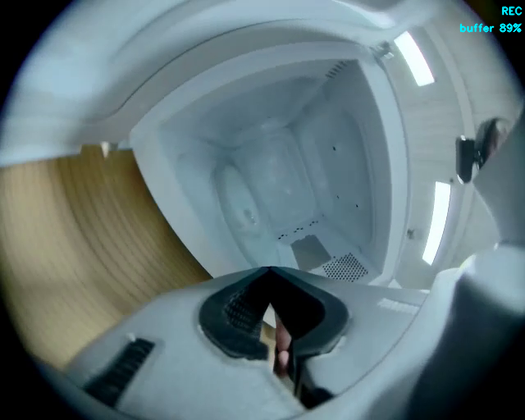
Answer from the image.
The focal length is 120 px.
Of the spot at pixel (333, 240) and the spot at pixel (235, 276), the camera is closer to the spot at pixel (235, 276).
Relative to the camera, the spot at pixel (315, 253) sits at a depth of 25.8 cm.
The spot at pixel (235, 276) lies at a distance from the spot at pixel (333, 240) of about 25.3 cm.
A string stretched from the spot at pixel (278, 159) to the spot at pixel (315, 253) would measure 23.5 cm.
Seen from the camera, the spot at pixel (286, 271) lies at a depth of 9.3 cm.
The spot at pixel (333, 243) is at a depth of 25.5 cm.
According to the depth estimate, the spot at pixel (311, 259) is 25.1 cm from the camera.
